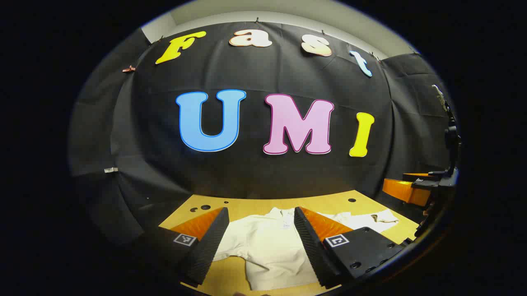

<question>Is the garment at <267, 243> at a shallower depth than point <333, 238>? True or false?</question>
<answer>False.</answer>
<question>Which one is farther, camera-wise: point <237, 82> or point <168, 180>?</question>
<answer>Point <168, 180>.</answer>
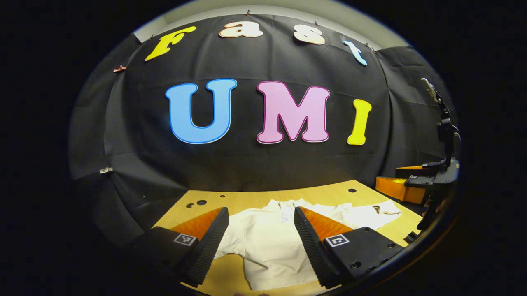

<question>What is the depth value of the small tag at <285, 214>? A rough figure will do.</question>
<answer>47 cm.</answer>
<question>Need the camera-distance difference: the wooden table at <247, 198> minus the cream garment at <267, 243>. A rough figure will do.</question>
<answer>31 cm.</answer>
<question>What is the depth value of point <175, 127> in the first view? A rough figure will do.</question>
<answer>54 cm.</answer>
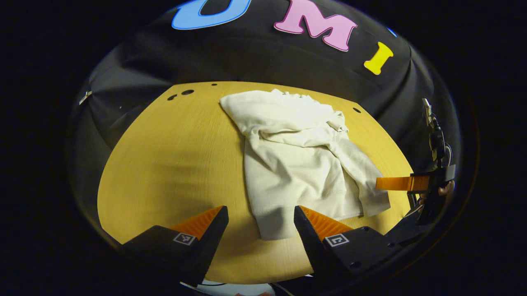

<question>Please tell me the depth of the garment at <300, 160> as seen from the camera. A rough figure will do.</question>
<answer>25 cm.</answer>
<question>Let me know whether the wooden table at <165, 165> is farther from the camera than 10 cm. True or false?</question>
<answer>True.</answer>
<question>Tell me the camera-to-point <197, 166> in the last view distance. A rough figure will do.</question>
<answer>22 cm.</answer>
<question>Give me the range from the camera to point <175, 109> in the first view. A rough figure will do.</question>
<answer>52 cm.</answer>
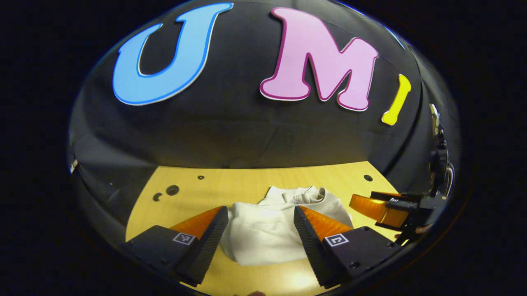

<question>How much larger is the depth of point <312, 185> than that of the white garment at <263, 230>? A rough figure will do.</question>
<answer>18 cm.</answer>
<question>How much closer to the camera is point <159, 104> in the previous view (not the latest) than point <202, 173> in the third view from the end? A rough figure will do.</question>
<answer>26 cm.</answer>
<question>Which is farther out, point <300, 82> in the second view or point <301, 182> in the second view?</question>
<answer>Point <301, 182> in the second view.</answer>
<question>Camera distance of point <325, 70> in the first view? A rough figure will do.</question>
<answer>52 cm.</answer>
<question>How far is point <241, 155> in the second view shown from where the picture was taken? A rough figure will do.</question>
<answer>60 cm.</answer>
